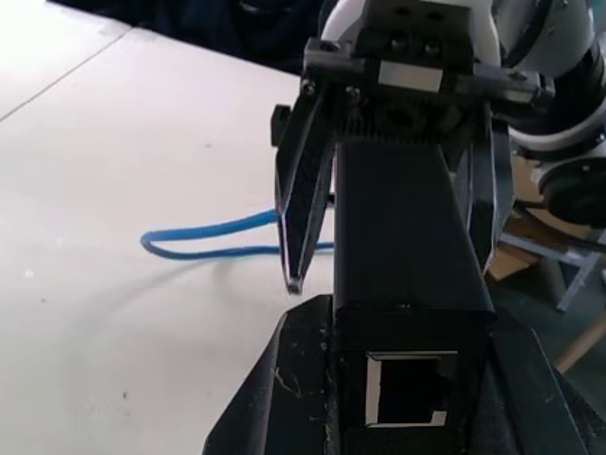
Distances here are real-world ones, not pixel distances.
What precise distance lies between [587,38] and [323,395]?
274 millimetres

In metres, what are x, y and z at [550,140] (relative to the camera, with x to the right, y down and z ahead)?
(0.142, -0.050, 0.323)

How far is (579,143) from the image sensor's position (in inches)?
12.61

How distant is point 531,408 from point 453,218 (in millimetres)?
38

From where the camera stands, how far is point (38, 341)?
0.284 metres

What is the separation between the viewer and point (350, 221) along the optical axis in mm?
95

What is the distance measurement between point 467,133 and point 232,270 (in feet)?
0.725

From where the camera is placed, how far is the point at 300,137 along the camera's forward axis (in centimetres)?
16.2

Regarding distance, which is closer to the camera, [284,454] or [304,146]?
[284,454]

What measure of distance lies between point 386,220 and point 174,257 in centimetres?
28.4

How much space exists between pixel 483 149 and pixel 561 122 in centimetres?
18.4

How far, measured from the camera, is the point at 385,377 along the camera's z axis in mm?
76

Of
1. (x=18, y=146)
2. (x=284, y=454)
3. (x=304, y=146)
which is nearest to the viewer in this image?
(x=284, y=454)

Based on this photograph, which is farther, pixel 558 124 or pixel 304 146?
pixel 558 124

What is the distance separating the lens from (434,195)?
0.102 meters

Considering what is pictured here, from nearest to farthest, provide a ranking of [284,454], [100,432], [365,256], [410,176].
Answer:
[284,454] → [365,256] → [410,176] → [100,432]

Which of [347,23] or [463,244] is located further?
[347,23]

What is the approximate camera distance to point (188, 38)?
82.8cm

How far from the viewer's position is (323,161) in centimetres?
16.7

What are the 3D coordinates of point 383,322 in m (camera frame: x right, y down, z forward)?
(0.011, 0.013, 0.074)

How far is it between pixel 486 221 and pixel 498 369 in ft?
0.250

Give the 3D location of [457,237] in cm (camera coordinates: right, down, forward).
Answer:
(2.4, 0.2, 8.8)

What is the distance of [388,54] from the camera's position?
15.6 cm
